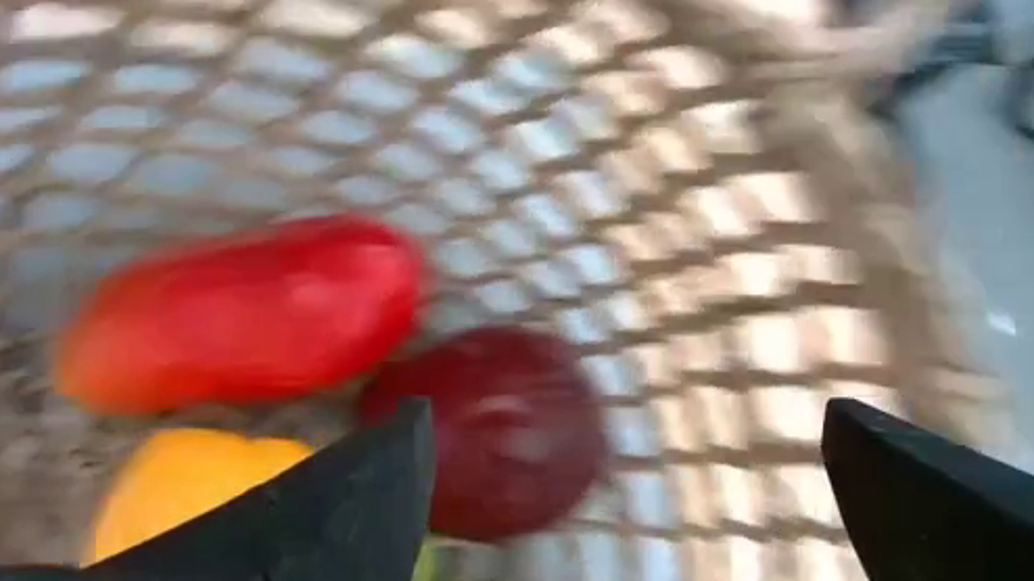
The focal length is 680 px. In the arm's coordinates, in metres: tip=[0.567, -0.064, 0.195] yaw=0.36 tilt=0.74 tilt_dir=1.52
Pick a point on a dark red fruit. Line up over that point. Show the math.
Dark red fruit: pixel (508, 429)
Where the gripper would land: (478, 470)
Gap right in the picture ≈ 0.008 m
Gap up in the picture ≈ 0.013 m
Picture right, in the arm's axes = (cos(yaw), sin(yaw)) = (cos(0.36), sin(0.36)) = (0.936, 0.352)
Picture up, in the arm's axes = (-sin(yaw), cos(yaw)) = (-0.352, 0.936)
Move = gap right * picture right + gap up * picture up = 0.008 * (0.936, 0.352) + 0.013 * (-0.352, 0.936) = (0.003, 0.015) m
Target = tip + move = (0.567, -0.064) + (0.003, 0.015) = (0.570, -0.049) m
Distance to move = sqrt(0.003^2 + 0.015^2) = 0.015 m
Lined up already (within 0.02 m)? 0.015 < 0.02, so yes
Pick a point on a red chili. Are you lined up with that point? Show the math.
Red chili: pixel (247, 314)
Where the gripper would land: (478, 470)
Gap right in the picture ≈ -0.075 m
Gap up in the picture ≈ 0.044 m
Picture right, in the arm's axes = (cos(yaw), sin(yaw)) = (cos(0.36), sin(0.36)) = (0.936, 0.352)
Picture up, in the arm's axes = (-sin(yaw), cos(yaw)) = (-0.352, 0.936)
Move = gap right * picture right + gap up * picture up = -0.075 * (0.936, 0.352) + 0.044 * (-0.352, 0.936) = (-0.086, 0.015) m
Target = tip + move = (0.567, -0.064) + (-0.086, 0.015) = (0.481, -0.049) m
Distance to move = sqrt((-0.086)^2 + 0.015^2) = 0.087 m
Lined up (within 0.02 m)? 0.087 >= 0.02, so no
